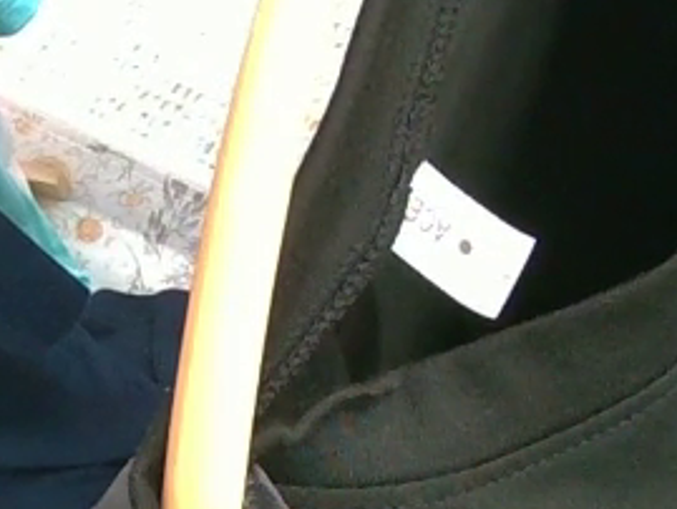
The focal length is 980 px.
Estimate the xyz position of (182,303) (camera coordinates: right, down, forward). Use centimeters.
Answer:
(-10.0, 3.2, 62.0)

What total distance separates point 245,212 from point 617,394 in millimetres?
73

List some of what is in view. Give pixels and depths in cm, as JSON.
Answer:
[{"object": "collar", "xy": [602, 109], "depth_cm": 20.9}, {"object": "orange bar", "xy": [262, 185], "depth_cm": 11.4}]

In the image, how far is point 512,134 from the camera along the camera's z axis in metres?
0.196

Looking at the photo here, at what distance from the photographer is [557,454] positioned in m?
0.153

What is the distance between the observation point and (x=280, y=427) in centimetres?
13.6

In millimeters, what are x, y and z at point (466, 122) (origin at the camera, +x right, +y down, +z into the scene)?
(22, -23, 184)

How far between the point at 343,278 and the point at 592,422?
4.7cm

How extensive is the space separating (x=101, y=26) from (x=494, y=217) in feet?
2.030

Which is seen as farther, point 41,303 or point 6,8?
point 41,303

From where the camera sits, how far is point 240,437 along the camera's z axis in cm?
10.7

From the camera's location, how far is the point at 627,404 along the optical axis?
0.156m

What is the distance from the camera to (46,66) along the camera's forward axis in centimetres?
73.2

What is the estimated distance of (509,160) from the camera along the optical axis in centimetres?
19.6

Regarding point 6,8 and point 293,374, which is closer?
point 293,374

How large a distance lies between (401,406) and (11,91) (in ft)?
1.936

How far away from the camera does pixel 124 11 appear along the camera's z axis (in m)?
0.753
